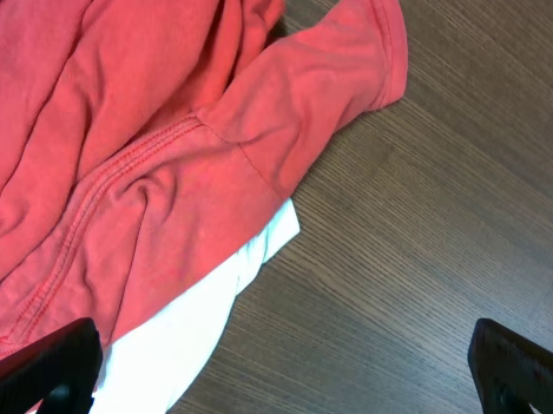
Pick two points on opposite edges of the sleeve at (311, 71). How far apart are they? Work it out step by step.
Real size ≈ 5.7 cm
Opposite edges: (283, 39), (352, 118)
Size in pixels = √((352 - 283)² + (118 - 39)²) = 105 px
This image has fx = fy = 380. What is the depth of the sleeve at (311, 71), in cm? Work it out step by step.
Depth = focal length · real size / size in pixels = 380 · 5.7 / 105 = 20.6 cm
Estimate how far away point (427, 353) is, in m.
0.258
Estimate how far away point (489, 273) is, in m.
0.265
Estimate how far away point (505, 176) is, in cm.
26.3
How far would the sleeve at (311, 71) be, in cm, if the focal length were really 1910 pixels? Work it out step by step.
Depth = focal length · real size / size in pixels = 1910 · 5.7 / 105 = 103.7 cm
